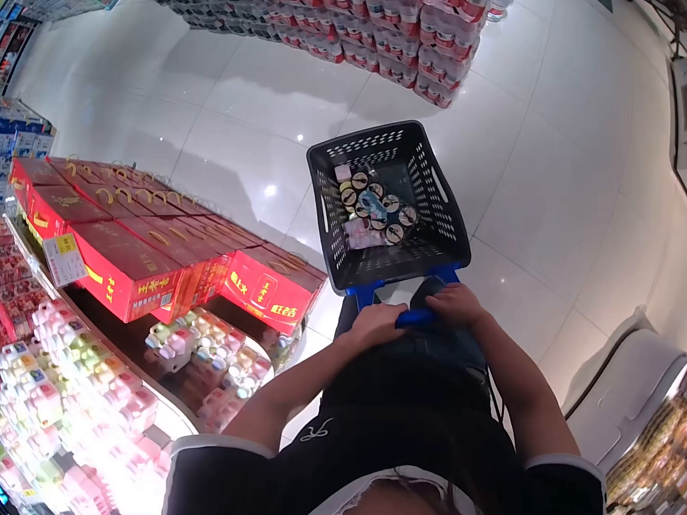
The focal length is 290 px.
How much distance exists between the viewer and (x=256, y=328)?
1345mm

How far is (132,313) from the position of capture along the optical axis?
536 mm

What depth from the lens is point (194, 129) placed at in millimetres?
1355

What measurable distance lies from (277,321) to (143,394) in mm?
599

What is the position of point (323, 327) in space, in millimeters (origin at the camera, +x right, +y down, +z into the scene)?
(-98, 351, 1436)

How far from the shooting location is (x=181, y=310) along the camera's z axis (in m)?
0.796

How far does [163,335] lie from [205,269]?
0.253 m

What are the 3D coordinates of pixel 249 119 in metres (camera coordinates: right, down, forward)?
(-0.513, -0.774, 1.424)

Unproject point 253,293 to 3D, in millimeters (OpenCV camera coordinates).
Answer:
(-339, 136, 1056)

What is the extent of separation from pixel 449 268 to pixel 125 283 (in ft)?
2.522

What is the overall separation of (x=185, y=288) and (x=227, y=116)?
41.98 inches

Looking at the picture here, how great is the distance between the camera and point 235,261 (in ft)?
3.424

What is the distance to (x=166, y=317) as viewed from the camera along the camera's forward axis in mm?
725

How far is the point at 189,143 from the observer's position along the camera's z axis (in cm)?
143.4

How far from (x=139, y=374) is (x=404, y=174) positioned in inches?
47.09

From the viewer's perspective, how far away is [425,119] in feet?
3.932

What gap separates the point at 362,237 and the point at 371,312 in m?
0.542

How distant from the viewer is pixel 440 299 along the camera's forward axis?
1.675ft
